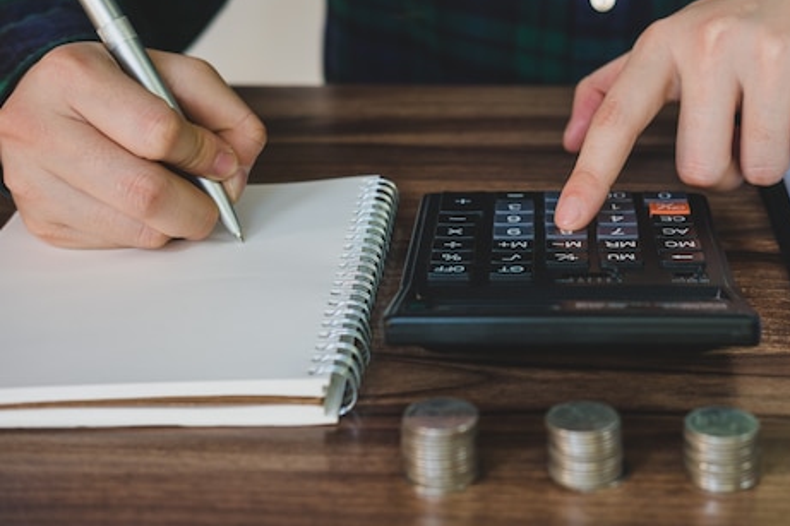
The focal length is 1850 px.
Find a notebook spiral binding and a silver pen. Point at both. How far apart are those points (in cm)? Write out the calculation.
Notebook spiral binding: at (355, 295), depth: about 63.2 cm
Silver pen: at (101, 4), depth: about 68.4 cm
Difference across the image: about 14.4 cm
Depth difference = 68.4 - 63.2 = 5.2 cm
Straight-line distance = sqrt(difference across the image^2 + depth difference^2) = sqrt(14.4^2 + 5.2^2) = 15.3 cm
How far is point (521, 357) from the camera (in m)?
0.61
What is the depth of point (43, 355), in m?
0.60
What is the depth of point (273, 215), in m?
0.71
